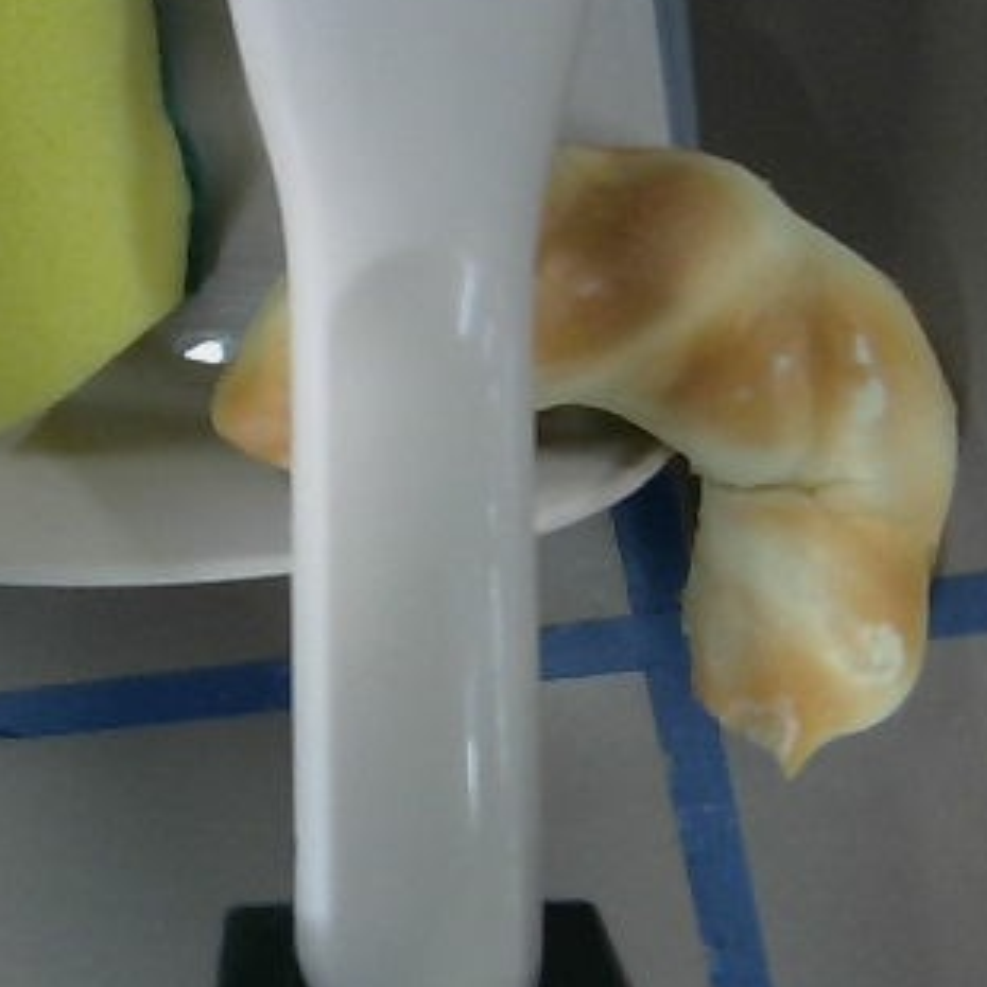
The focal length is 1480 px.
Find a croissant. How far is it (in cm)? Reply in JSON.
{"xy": [702, 316], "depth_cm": 18.3}
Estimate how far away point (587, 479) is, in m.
0.205
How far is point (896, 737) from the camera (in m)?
0.228
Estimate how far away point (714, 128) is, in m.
0.203
